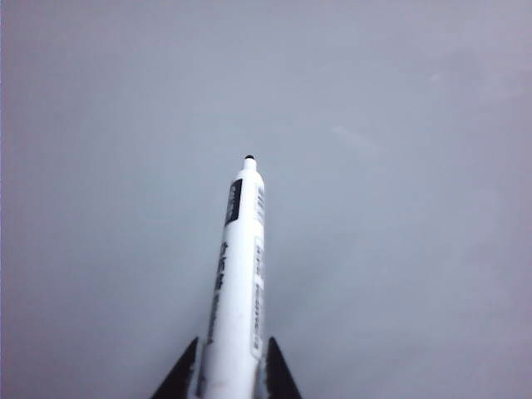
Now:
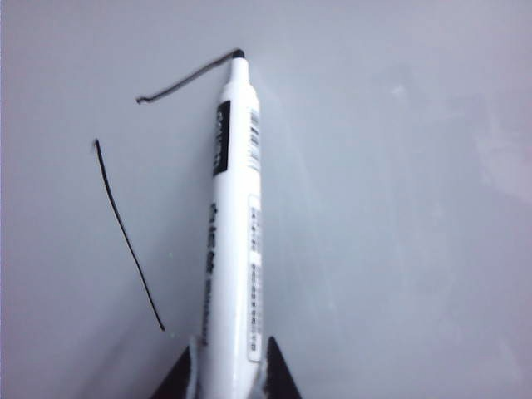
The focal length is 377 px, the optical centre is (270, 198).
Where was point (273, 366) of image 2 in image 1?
on the gripper
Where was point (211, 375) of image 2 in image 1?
moved
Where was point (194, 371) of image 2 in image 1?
on the gripper
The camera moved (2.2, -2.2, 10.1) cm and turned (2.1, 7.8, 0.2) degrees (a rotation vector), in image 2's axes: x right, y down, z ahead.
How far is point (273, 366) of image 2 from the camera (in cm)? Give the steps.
Match in image 1: it moves with the camera, so can't triangulate
Depth by eye ≈ 8.3 cm
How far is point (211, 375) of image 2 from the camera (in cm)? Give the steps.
Match in image 1: it moved, so can't triangulate
Depth by eye ≈ 8.0 cm
